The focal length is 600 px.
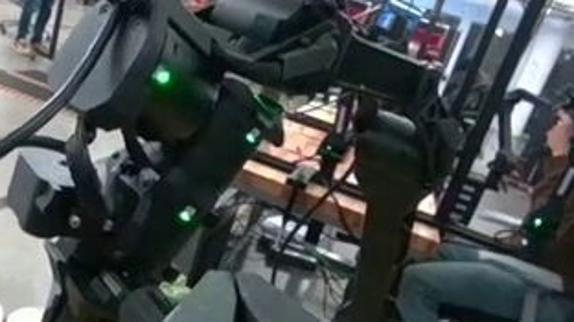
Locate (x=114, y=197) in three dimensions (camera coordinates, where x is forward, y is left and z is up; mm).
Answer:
(312, 93, -20)

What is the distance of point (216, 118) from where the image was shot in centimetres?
30.9

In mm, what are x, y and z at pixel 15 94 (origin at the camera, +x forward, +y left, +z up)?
(4566, 2187, 543)

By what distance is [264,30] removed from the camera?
0.319m

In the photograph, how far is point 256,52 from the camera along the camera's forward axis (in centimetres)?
31.3

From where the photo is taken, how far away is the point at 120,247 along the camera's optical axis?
31.5cm

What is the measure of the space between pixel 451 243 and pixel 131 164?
66.98 inches

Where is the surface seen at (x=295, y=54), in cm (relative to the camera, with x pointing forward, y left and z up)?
(32.0, -0.3, 5.5)

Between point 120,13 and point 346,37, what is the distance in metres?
0.132

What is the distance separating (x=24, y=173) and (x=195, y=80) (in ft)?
0.351

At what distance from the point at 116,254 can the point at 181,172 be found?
0.059m

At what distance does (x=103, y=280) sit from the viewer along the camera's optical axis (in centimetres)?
31.6

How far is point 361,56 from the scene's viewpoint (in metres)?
0.379

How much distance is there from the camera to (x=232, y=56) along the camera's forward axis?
30.8 centimetres

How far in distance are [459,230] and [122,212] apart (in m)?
1.727

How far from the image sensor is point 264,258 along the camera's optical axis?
2.786 meters

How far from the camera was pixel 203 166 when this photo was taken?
31.4 cm
